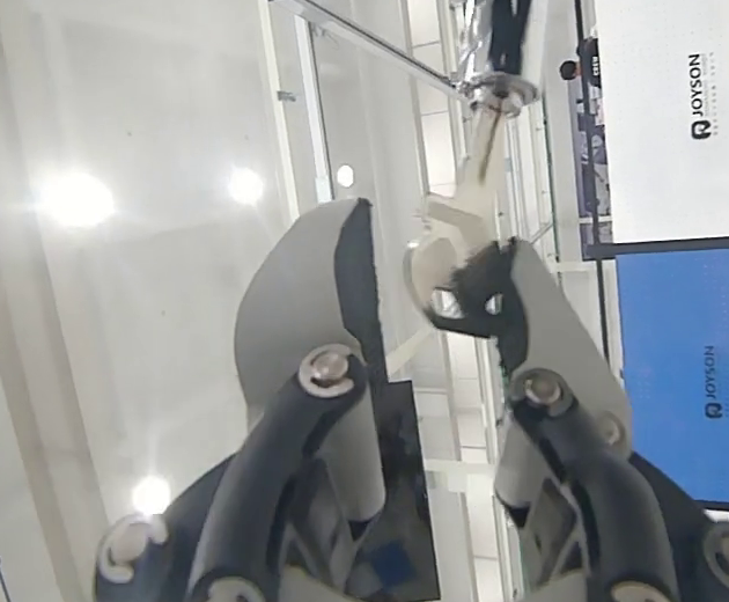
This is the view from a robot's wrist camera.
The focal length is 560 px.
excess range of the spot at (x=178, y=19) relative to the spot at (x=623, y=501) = 4.08 m
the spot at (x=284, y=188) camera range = 4.84 m
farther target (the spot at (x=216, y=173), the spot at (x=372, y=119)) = The spot at (x=372, y=119)
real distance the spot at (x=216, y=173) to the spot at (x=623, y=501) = 4.74 m
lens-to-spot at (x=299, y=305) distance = 0.11 m
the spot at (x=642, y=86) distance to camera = 2.44 m
